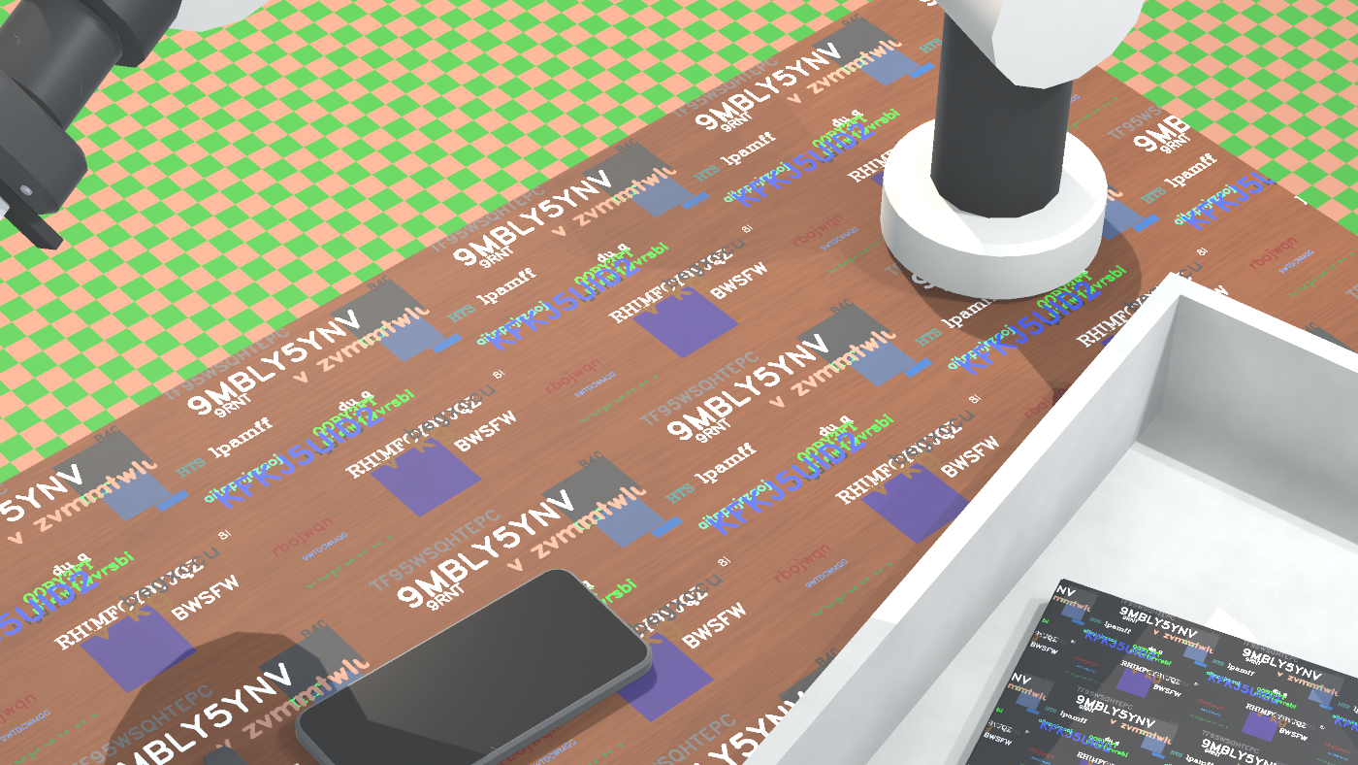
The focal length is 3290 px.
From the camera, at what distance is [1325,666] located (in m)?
1.395

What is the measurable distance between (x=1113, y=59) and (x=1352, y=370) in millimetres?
1276

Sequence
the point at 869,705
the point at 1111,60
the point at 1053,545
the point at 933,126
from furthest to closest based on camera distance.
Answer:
the point at 1111,60 > the point at 933,126 > the point at 1053,545 > the point at 869,705

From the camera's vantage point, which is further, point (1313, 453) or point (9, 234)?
point (9, 234)

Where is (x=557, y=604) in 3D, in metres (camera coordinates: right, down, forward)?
(-0.052, 0.095, 1.408)

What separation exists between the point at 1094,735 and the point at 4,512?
0.488 metres

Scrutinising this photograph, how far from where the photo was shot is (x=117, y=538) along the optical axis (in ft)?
4.736

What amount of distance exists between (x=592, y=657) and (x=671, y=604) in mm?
51

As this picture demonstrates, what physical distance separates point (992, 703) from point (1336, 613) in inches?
6.32

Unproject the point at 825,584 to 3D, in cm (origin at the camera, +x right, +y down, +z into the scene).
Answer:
(6.4, 8.8, 142.9)

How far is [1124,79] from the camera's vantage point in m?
2.652

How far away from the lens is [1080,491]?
4.758ft

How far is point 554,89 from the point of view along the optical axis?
263.3cm

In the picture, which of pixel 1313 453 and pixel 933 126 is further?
pixel 933 126

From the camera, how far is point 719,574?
143.3 cm

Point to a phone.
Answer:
(482, 682)

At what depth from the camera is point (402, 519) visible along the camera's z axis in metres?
1.454

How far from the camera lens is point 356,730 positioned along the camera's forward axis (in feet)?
4.450
